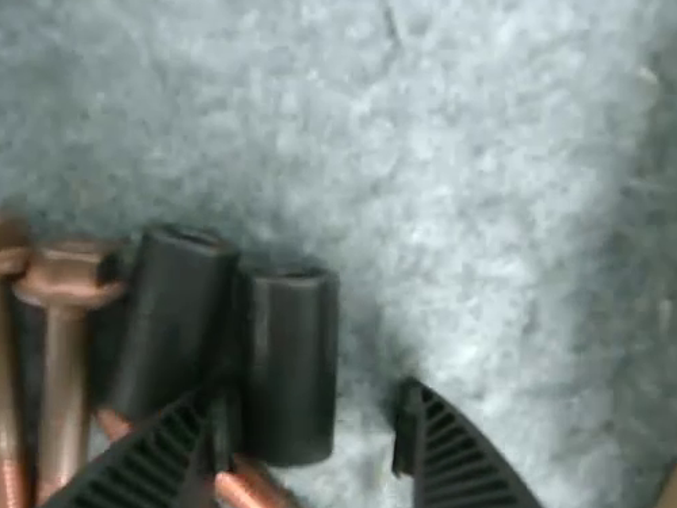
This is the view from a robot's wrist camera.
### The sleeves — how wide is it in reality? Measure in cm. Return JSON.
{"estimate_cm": 1.7}

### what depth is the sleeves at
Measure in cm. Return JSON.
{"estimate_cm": 10.7}

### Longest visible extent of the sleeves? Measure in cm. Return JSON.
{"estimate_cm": 3.8}

